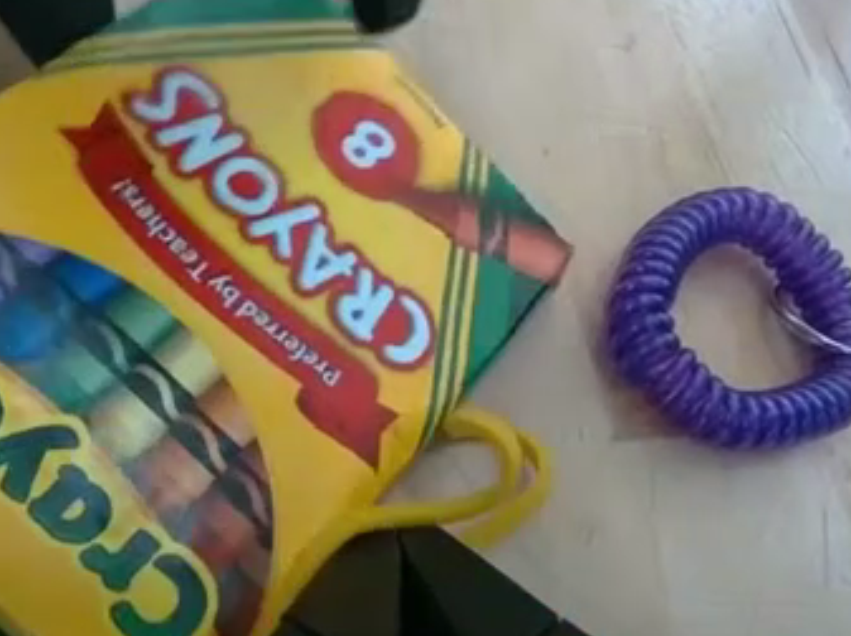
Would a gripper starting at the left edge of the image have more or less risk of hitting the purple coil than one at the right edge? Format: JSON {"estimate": "less"}
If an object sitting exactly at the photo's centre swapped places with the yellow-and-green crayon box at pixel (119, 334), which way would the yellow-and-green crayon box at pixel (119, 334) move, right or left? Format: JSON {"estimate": "right"}
